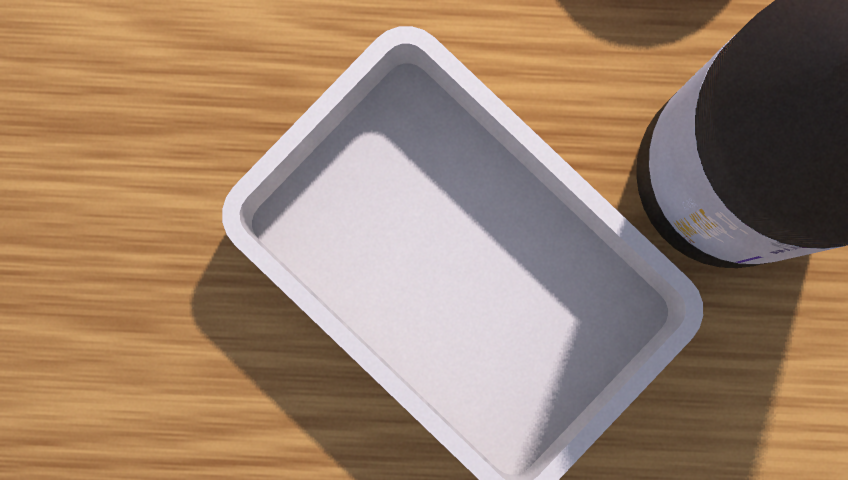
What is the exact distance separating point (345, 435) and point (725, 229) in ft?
0.623

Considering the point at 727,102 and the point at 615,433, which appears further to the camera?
the point at 615,433

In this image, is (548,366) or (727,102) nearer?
(727,102)

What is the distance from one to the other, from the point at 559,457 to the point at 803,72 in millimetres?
216

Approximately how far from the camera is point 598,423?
63.8 cm

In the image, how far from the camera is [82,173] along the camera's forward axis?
0.693m

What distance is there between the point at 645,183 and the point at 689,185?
0.307ft

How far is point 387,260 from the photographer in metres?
0.688

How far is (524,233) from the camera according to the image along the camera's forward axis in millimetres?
689

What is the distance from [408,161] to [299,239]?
0.173 ft

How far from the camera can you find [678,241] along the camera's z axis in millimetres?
669

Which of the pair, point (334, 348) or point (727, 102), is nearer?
point (727, 102)

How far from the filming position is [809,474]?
2.253 feet

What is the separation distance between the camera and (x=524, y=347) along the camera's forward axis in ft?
2.252

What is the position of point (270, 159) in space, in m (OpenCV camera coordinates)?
(-0.056, -0.030, 0.644)

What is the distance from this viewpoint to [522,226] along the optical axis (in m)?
0.689

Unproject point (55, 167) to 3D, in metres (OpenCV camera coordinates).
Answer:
(-0.146, -0.029, 0.693)

